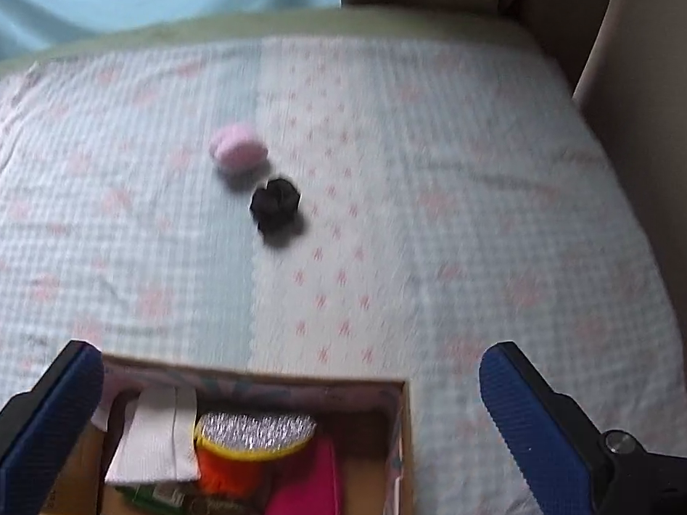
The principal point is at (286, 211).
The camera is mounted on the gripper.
### Measured from the camera, what are the coordinates of the black scrunchie along x right, y down, z forward? Please use millimeters.
(-12, -22, 531)

